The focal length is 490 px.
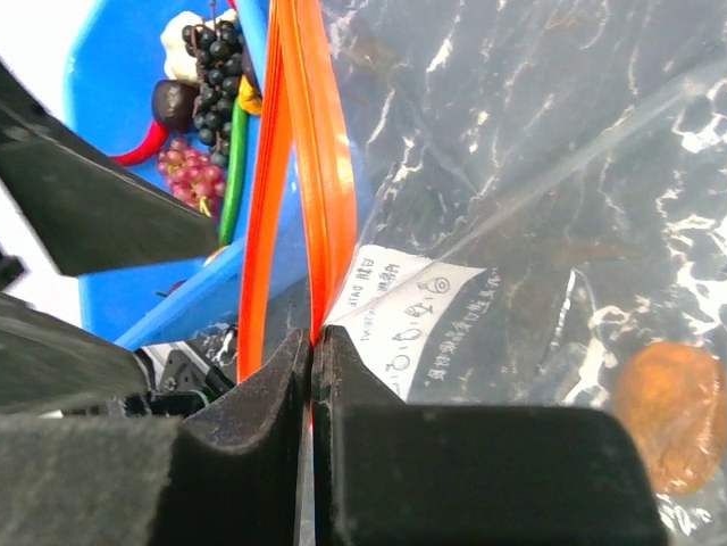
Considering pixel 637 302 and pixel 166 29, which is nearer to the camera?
pixel 637 302

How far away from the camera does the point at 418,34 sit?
398 mm

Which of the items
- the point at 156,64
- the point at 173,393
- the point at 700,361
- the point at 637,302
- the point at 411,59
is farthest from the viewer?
the point at 156,64

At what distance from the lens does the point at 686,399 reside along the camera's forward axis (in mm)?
261

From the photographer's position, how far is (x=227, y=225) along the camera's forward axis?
0.503m

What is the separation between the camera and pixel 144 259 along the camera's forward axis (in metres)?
0.190

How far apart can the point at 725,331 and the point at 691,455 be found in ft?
0.216

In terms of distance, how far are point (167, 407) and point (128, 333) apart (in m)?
0.116

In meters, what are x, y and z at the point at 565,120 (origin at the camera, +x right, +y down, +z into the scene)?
(0.127, -0.097, 0.317)

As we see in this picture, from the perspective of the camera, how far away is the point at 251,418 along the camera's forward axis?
0.078 meters

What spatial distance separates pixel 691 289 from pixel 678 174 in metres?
0.063

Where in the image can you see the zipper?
(332, 205)

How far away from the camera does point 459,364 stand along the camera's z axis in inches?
13.52

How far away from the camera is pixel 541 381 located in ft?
1.011

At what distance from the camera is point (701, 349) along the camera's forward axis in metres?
0.260

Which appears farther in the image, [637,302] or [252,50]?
[252,50]

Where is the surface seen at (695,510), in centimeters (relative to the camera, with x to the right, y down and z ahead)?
(16.8, 12.0, 25.3)

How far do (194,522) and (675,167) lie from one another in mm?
308
